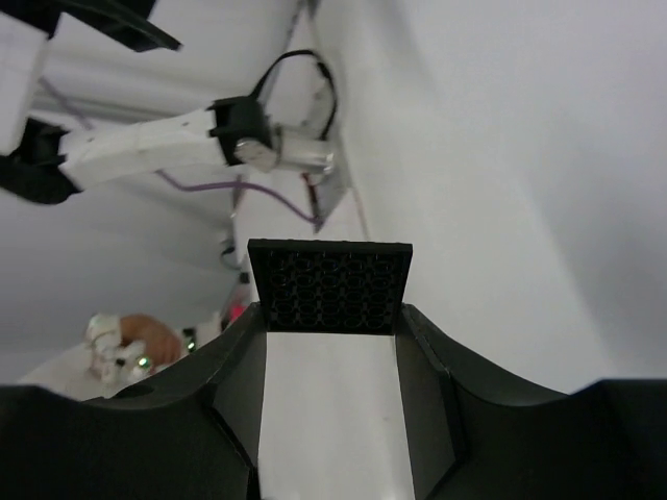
| the spot at pixel (23, 350) depth (from camera) | 1879 mm |
| the spot at pixel (59, 173) camera range | 501 mm |
| 3D distance between the spot at pixel (198, 319) and the spot at pixel (137, 121) | 1237 mm |
| farther from lens, the spot at pixel (137, 121) or the spot at pixel (199, 183) | the spot at pixel (199, 183) |
| depth of the spot at pixel (523, 275) | 305 mm |
| measured depth of the spot at pixel (381, 450) | 458 mm |
